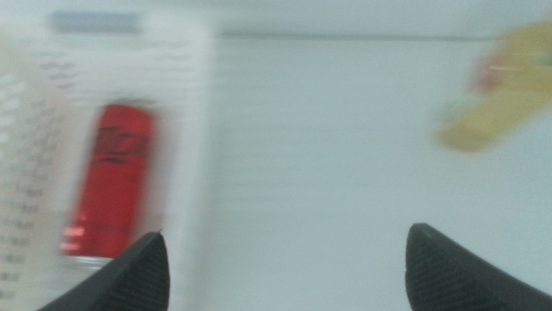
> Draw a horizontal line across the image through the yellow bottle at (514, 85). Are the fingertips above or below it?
Below.
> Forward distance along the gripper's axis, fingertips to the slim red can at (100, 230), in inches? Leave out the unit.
7
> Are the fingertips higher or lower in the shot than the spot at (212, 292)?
Higher.
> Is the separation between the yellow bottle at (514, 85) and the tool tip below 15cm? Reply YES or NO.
NO.
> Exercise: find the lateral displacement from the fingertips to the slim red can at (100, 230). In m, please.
0.15 to the left
